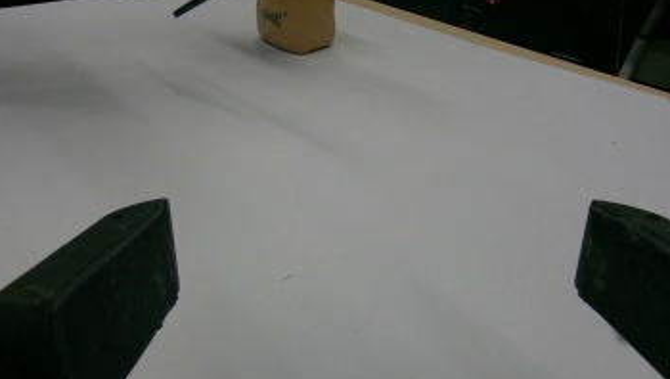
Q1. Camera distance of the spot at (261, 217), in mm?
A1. It's about 231 mm away.

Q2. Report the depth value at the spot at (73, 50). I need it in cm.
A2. Maybe 41.1 cm.

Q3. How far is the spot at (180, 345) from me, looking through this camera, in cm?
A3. 16.8 cm or so.

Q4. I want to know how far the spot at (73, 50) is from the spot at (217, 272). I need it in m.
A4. About 0.343 m.

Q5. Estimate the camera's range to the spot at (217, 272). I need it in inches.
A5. About 7.8 in from the camera.

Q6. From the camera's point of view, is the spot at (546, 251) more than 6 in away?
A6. Yes

